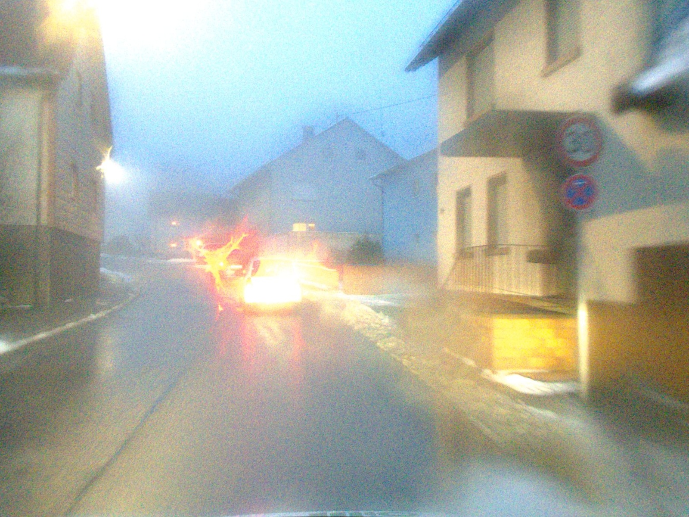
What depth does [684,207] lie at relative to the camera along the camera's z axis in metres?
7.52

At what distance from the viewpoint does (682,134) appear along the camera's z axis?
7566 mm

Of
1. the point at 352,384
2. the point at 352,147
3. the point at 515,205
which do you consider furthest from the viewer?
the point at 352,147

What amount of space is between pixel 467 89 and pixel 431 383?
7.53 meters

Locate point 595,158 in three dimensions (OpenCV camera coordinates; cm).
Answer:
(346, -132, 967)

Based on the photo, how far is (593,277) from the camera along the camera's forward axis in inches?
368

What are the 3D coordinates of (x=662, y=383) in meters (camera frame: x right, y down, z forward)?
(3.58, 1.34, 7.91)

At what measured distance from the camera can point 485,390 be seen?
314 inches

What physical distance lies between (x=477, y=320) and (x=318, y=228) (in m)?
39.6

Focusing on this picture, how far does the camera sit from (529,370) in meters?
9.18

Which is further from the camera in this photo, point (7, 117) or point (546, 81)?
point (7, 117)

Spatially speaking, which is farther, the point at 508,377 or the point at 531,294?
the point at 531,294

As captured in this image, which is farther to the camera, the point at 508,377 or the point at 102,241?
the point at 102,241

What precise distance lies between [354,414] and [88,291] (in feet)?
58.3

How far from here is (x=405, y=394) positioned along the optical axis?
7949 millimetres

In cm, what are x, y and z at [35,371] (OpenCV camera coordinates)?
(-424, 148, 944)

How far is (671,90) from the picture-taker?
283 inches

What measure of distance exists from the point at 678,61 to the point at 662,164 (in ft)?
3.52

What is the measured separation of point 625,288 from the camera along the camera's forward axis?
8463mm

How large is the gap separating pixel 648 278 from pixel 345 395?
375 centimetres

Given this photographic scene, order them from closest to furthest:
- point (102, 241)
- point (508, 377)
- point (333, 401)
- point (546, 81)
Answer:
point (333, 401) < point (508, 377) < point (546, 81) < point (102, 241)

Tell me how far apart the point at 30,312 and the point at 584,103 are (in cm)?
1383

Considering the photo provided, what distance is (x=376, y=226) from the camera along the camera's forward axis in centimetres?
5038
